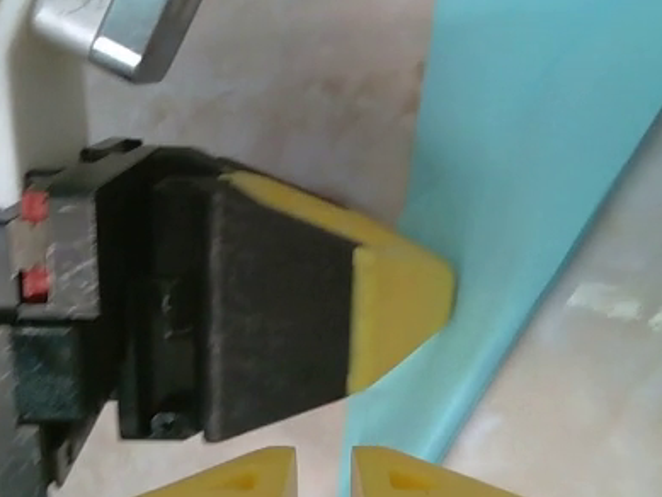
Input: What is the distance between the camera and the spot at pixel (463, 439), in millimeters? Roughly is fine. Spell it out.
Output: one hundred seventy-four millimetres
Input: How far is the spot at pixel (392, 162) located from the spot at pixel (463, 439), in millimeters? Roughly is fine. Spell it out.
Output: eighty millimetres
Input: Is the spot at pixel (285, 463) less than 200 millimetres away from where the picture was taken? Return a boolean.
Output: true
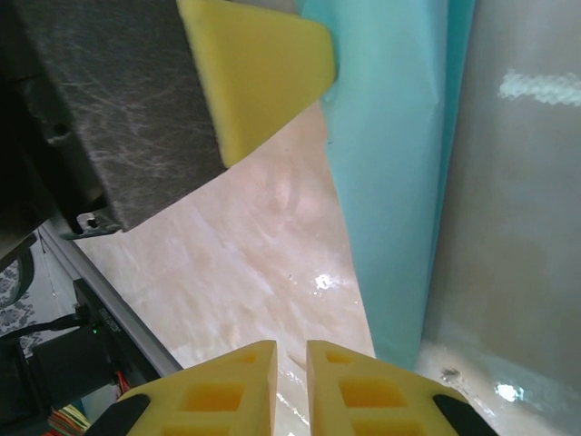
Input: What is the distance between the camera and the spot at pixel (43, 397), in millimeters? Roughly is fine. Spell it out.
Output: two hundred ninety-four millimetres
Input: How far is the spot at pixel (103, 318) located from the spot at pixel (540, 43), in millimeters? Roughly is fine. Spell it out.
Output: three hundred seventy-one millimetres
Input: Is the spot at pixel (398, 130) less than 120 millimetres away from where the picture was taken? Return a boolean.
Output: true
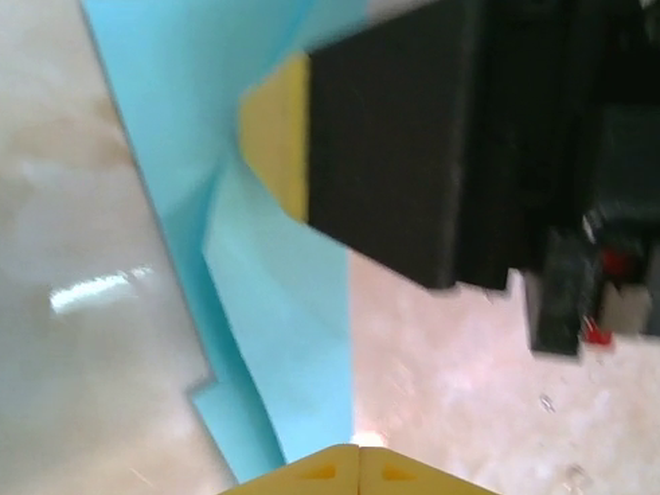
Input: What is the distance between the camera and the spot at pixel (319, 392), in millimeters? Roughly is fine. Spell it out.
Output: one hundred fifty-eight millimetres
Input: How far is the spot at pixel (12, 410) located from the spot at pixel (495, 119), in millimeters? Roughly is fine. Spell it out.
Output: one hundred seventeen millimetres
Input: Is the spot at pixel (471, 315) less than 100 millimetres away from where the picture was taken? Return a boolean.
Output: false
